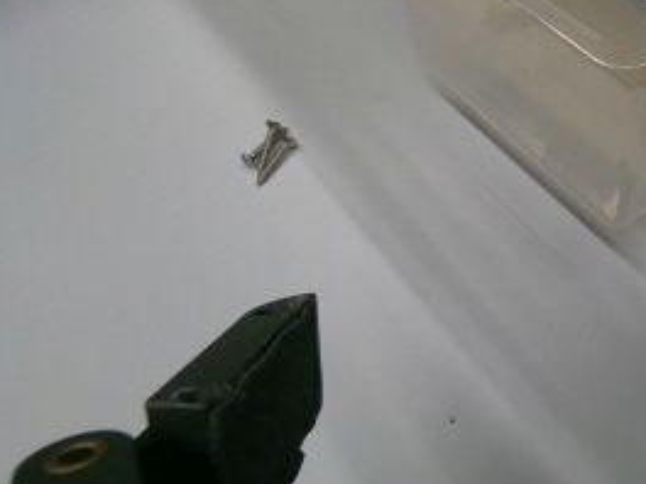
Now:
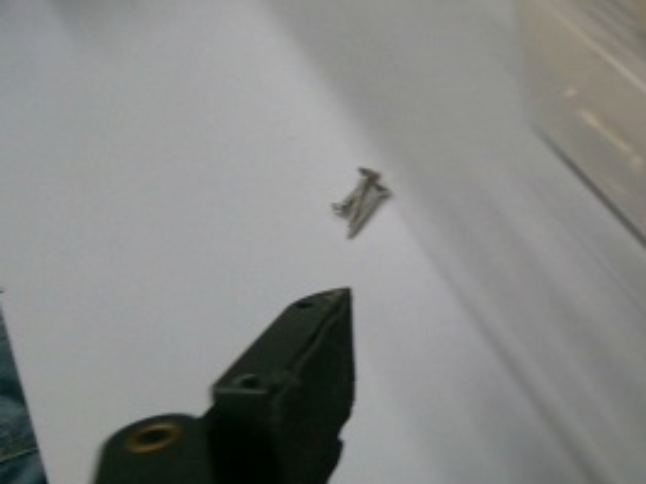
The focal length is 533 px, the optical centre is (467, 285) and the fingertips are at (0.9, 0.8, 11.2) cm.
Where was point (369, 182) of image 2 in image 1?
[277, 135]
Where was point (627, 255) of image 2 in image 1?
[536, 203]
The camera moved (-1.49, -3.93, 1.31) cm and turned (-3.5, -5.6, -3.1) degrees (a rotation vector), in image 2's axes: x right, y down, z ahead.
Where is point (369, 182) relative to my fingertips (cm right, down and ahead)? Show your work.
Same point in image 1: (277, 135)
Lens distortion: small
With the camera's turn undone = (277, 135) rotated by (3.5, 5.6, 3.1) degrees = (340, 95)
Disparity in y = 95 − 182 = -87 px
Pixels from centre = 95 − 285 = -190 px
Depth = (focal length × move down − pixels from centre × move ahead) / disparity = (533 × (-3.93) − (-190) × 1.31) / (-87) = (-2094.69 − (-248.9)) / (-87) = -1845.79 / (-87) = 21.2 cm
Right of the camera = (x − centre x) × depth / focal length = (369 − 467) × 21.2 / 533 = -3.9 cm
Down from the camera = (y − centre y) × depth / focal length = (182 − 285) × 21.2 / 533 = -4.1 cm
From the fingertips = (right, down, depth) − fingertips = (-3.9, -4.1, 21.2) − (0.9, 0.8, 11.2) = (-4.8, -4.9, 10.0) cm
If I closed now, would that point be between the fingertips? no
